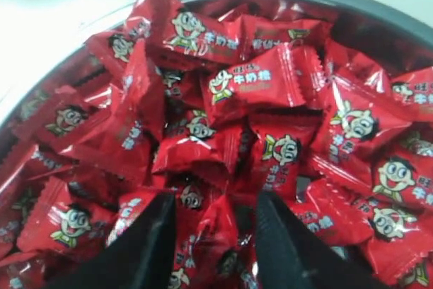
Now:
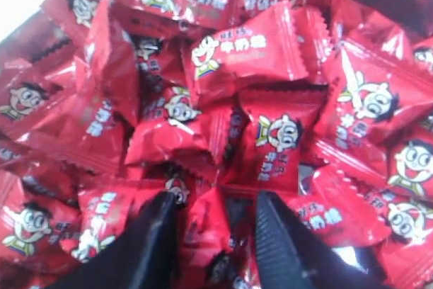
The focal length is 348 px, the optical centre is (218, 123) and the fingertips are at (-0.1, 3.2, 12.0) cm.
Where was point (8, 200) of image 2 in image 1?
[56, 201]
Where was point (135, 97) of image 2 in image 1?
[162, 118]
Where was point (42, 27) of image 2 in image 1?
[84, 59]
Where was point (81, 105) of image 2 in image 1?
[117, 124]
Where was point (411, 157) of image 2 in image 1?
[391, 170]
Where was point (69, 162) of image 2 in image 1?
[107, 171]
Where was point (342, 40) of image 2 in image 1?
[333, 75]
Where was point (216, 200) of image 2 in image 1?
[226, 205]
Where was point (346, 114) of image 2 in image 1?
[337, 134]
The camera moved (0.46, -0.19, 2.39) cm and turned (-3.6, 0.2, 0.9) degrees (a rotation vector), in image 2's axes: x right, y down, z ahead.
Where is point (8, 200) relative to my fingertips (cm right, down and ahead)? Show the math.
In image 1: (56, 201)
Lens distortion: small
Without the rotation = (56, 201) rotated by (3.6, -0.2, -0.9) degrees = (58, 181)
Parallax in x = 58 - 8 = 50 px
Pixels from centre = 58 - 218 = -160 px
Depth = (focal length * move right - pixels from centre * move ahead) / parallax = (348 * 0.46 - (-160) * 2.39) / 50 = (160.08 - (-382.4)) / 50 = 542.48 / 50 = 10.8 cm
Right of the camera = (x - centre x) * depth / focal length = (8 - 218) * 10.8 / 348 = -6.5 cm
Down from the camera = (y - centre y) * depth / focal length = (200 - 123) * 10.8 / 348 = 2.4 cm
Offset = (right, down, depth) - fingertips = (-6.5, 2.4, 10.8) - (-0.1, 3.2, 12.0) = (-6.4, -0.8, -1.2) cm
Would closing now pinch that exact spot? no
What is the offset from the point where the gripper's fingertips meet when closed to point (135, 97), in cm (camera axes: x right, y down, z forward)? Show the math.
In image 1: (162, 118)
Lens distortion: small
Without the rotation = (162, 118) rotated by (3.6, -0.2, -0.9) degrees = (160, 97)
Parallax in x = 160 - 135 = 25 px
Pixels from centre = 160 - 218 = -58 px
Depth = (focal length * move right - pixels from centre * move ahead) / parallax = (348 * 0.46 - (-58) * 2.39) / 25 = (160.08 - (-138.62)) / 25 = 298.7 / 25 = 11.9 cm
Right of the camera = (x - centre x) * depth / focal length = (135 - 218) * 11.9 / 348 = -2.8 cm
Down from the camera = (y - centre y) * depth / focal length = (97 - 123) * 11.9 / 348 = -0.9 cm
Offset = (right, down, depth) - fingertips = (-2.8, -0.9, 11.9) - (-0.1, 3.2, 12.0) = (-2.7, -4.1, -0.1) cm
Would closing now pinch that exact spot? no
